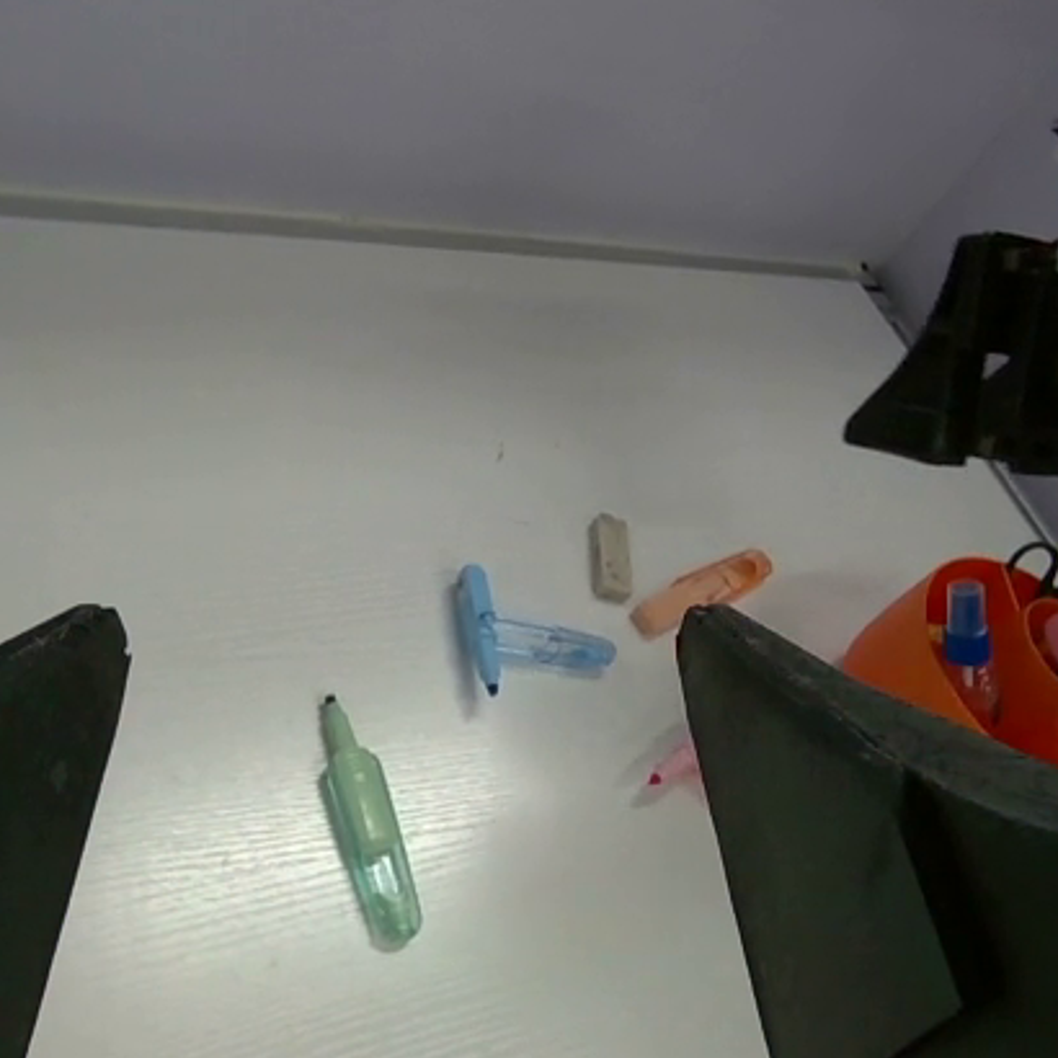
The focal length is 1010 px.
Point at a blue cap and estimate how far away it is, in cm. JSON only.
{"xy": [966, 643], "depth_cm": 50.4}
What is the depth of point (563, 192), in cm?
79.1
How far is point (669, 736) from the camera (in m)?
0.546
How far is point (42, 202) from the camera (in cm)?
64.8
